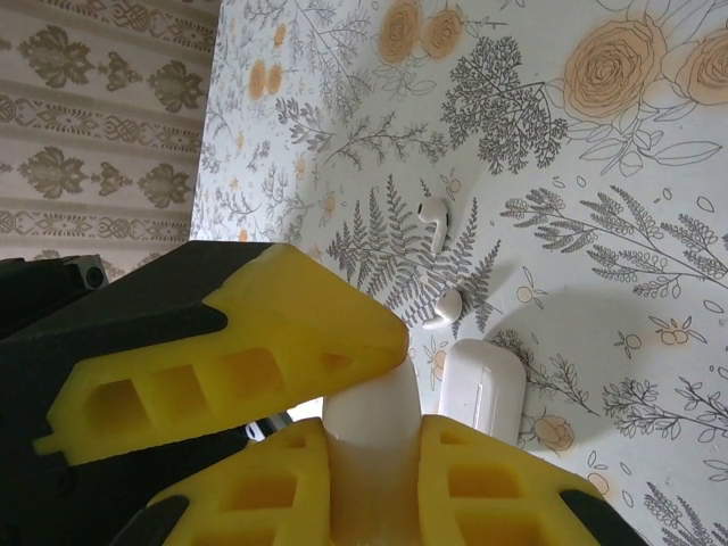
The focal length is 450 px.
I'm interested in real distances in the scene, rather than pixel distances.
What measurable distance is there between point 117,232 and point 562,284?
0.639 meters

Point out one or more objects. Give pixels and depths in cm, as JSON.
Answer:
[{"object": "white case", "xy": [484, 387], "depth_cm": 20.9}]

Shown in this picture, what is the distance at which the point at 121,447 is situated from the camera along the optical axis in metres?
0.080

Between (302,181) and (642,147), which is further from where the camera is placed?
(302,181)

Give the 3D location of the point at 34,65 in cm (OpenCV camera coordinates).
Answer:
(-39.5, -24.6, 52.1)

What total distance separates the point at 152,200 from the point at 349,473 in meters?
0.676

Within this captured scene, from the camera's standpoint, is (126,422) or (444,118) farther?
(444,118)

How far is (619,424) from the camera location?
0.183 m

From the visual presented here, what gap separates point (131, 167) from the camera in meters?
0.623

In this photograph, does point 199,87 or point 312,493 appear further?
point 199,87

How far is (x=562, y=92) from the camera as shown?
0.201 meters

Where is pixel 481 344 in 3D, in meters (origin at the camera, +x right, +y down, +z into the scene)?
(0.057, 0.036, 0.222)

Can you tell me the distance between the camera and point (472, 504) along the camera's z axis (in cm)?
6.0

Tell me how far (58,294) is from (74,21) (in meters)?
0.584

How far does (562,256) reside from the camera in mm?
202

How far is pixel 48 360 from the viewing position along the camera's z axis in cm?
7.3

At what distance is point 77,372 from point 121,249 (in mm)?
667

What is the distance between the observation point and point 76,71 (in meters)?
0.545
